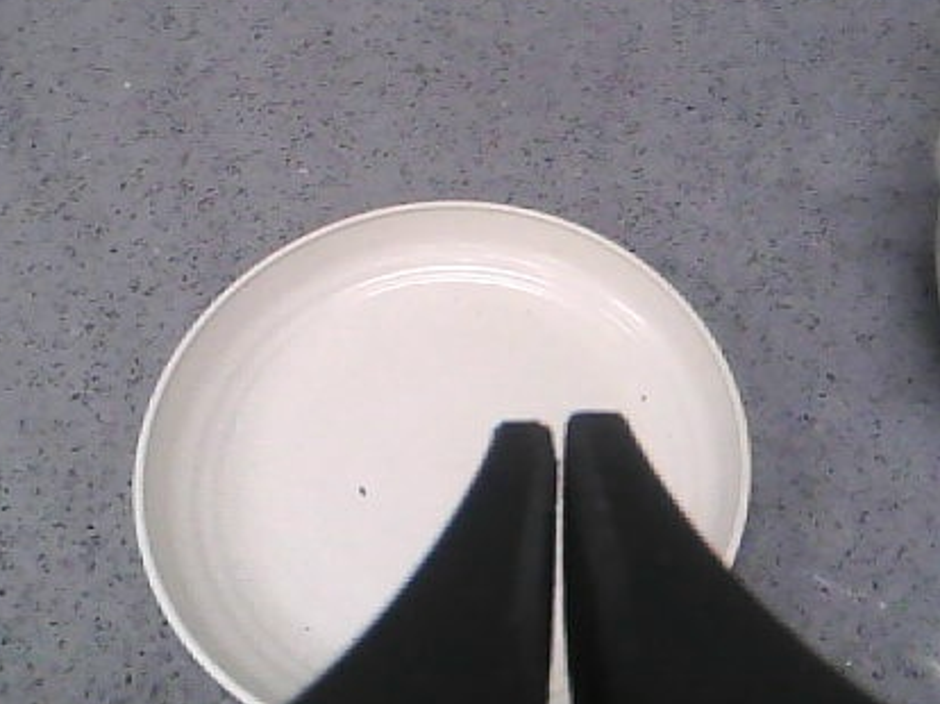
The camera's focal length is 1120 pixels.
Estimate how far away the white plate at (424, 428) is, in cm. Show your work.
True size ≈ 19.8 cm
Edge pixels: (138, 524), (709, 334)
Apparent size = √((709 − 138)² + (524 − 334)²) = 602 px
Depth = focal length × true size ÷ apparent size = 1120 × 19.8 ÷ 602 = 36.8 cm
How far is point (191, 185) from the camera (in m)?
0.47
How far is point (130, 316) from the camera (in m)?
0.43
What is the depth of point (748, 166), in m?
0.49
